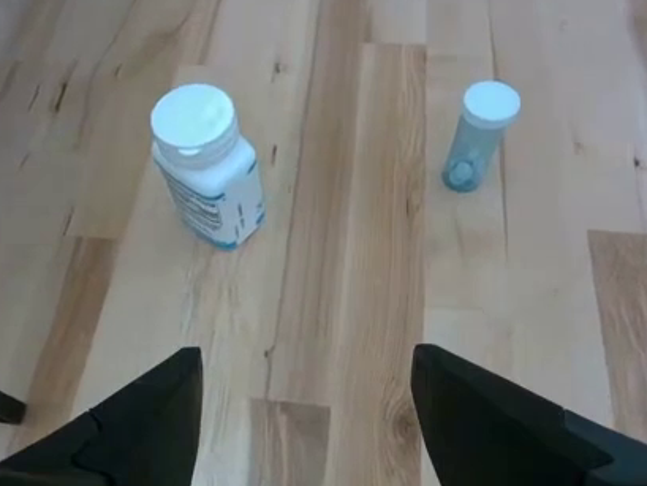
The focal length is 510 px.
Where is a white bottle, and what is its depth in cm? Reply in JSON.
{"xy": [208, 162], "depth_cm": 23.5}
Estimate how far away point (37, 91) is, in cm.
37.1
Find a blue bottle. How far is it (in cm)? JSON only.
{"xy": [476, 133], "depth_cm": 25.7}
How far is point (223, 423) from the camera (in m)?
0.25
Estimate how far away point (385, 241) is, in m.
0.29
